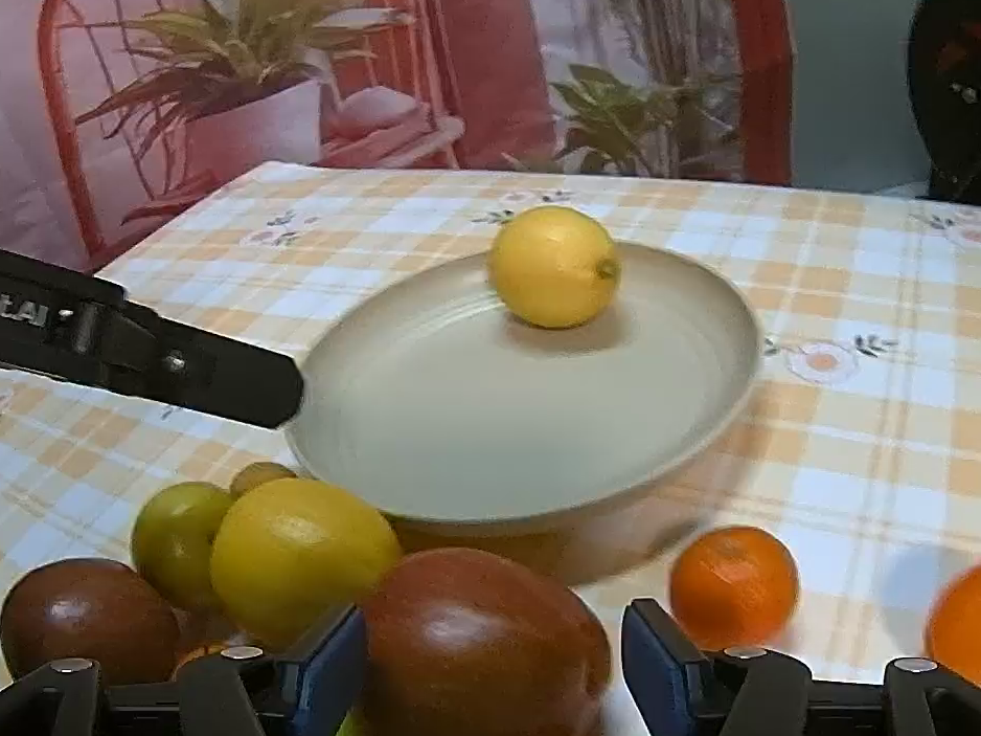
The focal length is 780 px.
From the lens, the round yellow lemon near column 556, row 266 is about 13.0 in away.
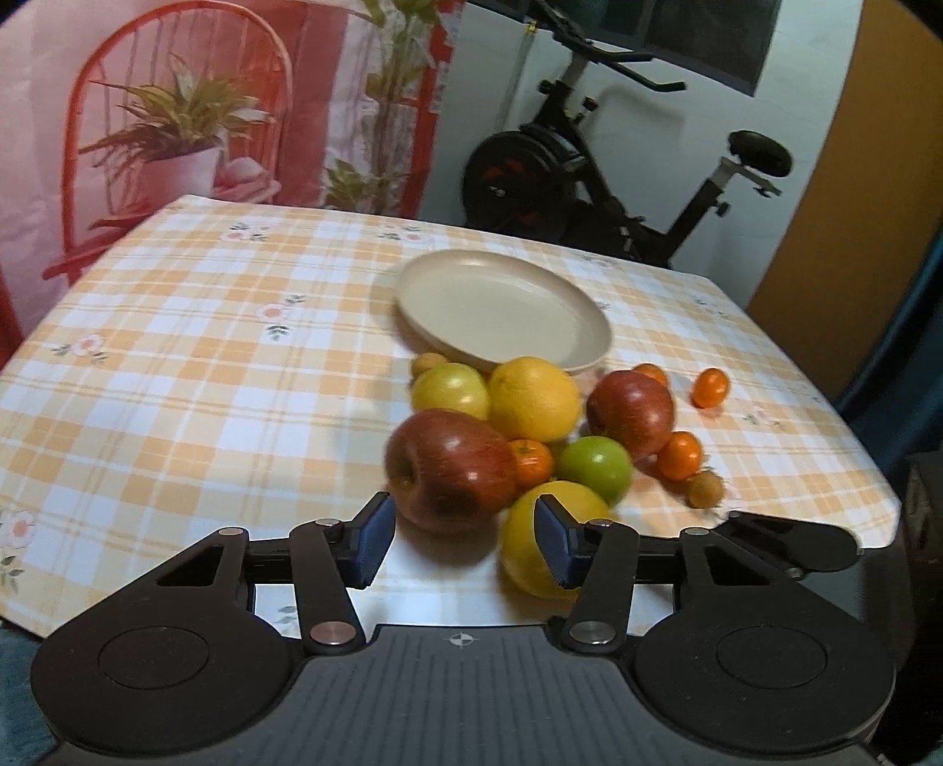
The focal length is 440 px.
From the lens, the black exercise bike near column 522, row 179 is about 53.7 in away.
